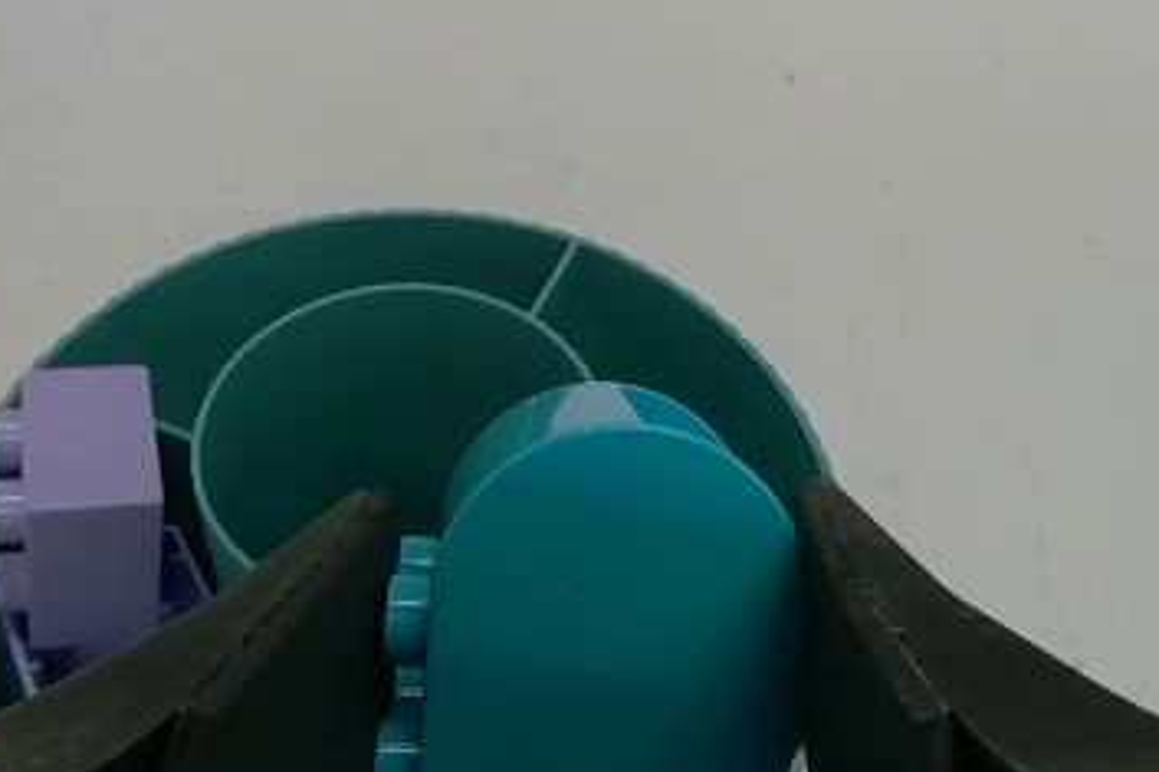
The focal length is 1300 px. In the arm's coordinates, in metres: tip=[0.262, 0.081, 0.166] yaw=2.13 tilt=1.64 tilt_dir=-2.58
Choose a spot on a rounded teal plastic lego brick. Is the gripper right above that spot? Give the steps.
Rounded teal plastic lego brick: at (612, 652)
Going straight down, the gripper lands at: (598, 515)
Gap right in the picture ≈ 0.001 m
Gap up in the picture ≈ -0.021 m
Picture right, in the arm's axes = (cos(yaw), sin(yaw)) = (cos(2.13), sin(2.13)) = (-0.531, 0.848)
Picture up, in the arm's axes = (-sin(yaw), cos(yaw)) = (-0.848, -0.531)
Move = gap right × picture right + gap up × picture up = 0.001 × (-0.531, 0.848) + (-0.021) × (-0.848, -0.531) = (0.017, 0.012) m
Goal = tip + move = (0.262, 0.081) + (0.017, 0.012) = (0.279, 0.093) m
Length of the move = √(0.017² + 0.012²) = 0.021 m
Lined up (within 0.02 m)? 0.021 ≥ 0.02, so no
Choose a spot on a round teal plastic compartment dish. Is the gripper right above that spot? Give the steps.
Round teal plastic compartment dish: at (182, 323)
Going straight down, the gripper lands at: (598, 515)
Gap right in the picture ≈ -0.077 m
Gap up in the picture ≈ 0.087 m
Picture right, in the arm's axes = (cos(yaw), sin(yaw)) = (cos(2.13), sin(2.13)) = (-0.531, 0.848)
Picture up, in the arm's axes = (-sin(yaw), cos(yaw)) = (-0.848, -0.531)
Move = gap right × picture right + gap up × picture up = -0.077 × (-0.531, 0.848) + 0.087 × (-0.848, -0.531) = (-0.033, -0.111) m
Goal = tip + move = (0.262, 0.081) + (-0.033, -0.111) = (0.229, -0.030) m
Length of the move = √((-0.033)² + (-0.111)²) = 0.116 m
Lined up (within 0.02 m)? 0.116 ≥ 0.02, so no
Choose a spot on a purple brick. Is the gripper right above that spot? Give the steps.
Purple brick: at (80, 504)
Going straight down, the gripper lands at: (598, 515)
Gap right in the picture ≈ -0.074 m
Gap up in the picture ≈ 0.025 m
Picture right, in the arm's axes = (cos(yaw), sin(yaw)) = (cos(2.13), sin(2.13)) = (-0.531, 0.848)
Picture up, in the arm's axes = (-sin(yaw), cos(yaw)) = (-0.848, -0.531)
Move = gap right × picture right + gap up × picture up = -0.074 × (-0.531, 0.848) + 0.025 × (-0.848, -0.531) = (0.018, -0.076) m
Goal = tip + move = (0.262, 0.081) + (0.018, -0.076) = (0.280, 0.005) m
Length of the move = √(0.018² + (-0.076)²) = 0.078 m
Lined up (within 0.02 m)? 0.078 ≥ 0.02, so no
